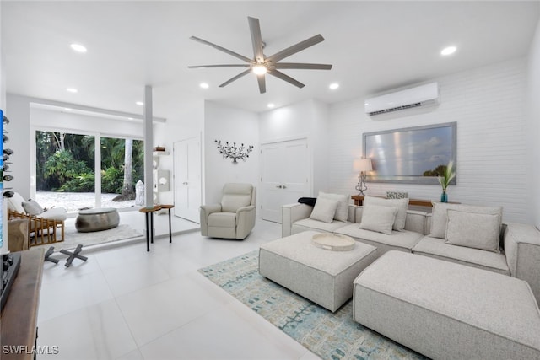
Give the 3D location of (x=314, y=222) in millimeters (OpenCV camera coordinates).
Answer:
(680, 661, 3408)

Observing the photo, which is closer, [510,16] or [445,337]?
[445,337]

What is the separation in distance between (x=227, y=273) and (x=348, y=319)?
4.54 ft

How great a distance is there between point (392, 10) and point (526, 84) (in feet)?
7.80

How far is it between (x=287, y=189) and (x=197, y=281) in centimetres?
307

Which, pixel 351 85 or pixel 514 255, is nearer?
pixel 514 255

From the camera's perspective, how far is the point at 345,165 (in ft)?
15.5

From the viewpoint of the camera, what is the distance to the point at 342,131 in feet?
15.7

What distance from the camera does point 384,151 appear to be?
13.7 ft

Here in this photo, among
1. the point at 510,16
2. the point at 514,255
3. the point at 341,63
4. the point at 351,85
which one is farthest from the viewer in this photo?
the point at 351,85

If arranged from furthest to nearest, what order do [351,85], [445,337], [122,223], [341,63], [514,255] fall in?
[122,223] → [351,85] → [341,63] → [514,255] → [445,337]

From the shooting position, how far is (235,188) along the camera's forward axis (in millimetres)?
4527

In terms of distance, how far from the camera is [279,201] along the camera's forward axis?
5.27m

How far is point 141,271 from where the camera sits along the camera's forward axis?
8.81 feet

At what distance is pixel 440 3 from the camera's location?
2.06 meters

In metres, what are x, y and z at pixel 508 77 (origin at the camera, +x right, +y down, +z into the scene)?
(3.29, -1.41, 3.07)

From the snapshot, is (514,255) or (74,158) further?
(74,158)

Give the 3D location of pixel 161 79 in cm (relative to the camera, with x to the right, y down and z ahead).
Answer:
(-181, -167, 370)

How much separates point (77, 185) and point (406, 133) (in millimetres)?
7672

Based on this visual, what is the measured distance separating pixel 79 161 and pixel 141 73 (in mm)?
3868

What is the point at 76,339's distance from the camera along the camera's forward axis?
159 centimetres

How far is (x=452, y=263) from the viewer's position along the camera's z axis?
1.91 m

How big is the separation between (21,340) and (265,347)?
1293 mm
